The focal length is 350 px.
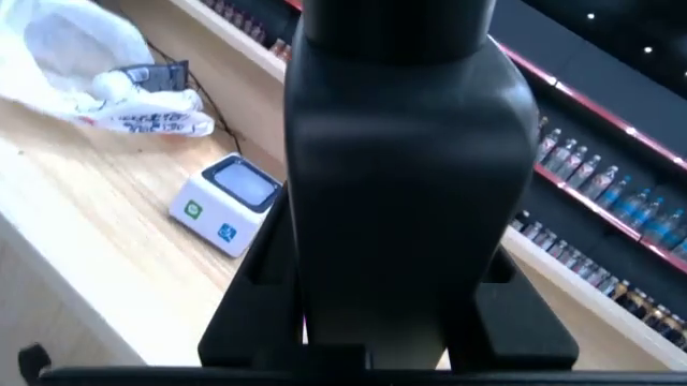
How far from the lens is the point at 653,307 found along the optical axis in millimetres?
1696

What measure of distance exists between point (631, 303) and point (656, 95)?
3.635ft

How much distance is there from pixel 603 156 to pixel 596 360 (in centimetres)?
170.3

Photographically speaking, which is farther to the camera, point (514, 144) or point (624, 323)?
point (624, 323)

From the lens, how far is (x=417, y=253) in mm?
63

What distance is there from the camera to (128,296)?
0.994 ft

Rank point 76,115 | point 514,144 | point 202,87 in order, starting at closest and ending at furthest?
point 514,144 < point 76,115 < point 202,87

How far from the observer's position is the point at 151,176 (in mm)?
457

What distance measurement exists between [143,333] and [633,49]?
2618 mm

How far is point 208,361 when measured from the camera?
0.07 metres

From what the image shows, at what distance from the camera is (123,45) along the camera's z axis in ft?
1.85

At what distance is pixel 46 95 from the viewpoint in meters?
0.44

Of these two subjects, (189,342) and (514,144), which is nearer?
(514,144)

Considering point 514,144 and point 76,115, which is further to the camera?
point 76,115

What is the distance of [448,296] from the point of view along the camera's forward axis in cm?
7.2

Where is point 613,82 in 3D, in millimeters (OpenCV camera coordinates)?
(1502, -619, 1929)

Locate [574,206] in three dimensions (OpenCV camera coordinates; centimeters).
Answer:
(130.0, 7.1, 195.2)

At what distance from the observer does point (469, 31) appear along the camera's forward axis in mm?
52

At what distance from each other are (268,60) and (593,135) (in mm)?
1967

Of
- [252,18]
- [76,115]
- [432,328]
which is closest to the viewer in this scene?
[432,328]

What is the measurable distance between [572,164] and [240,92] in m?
1.89

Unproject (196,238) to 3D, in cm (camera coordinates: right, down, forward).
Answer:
(-16.8, 5.2, 41.0)

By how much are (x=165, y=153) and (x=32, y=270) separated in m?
0.27
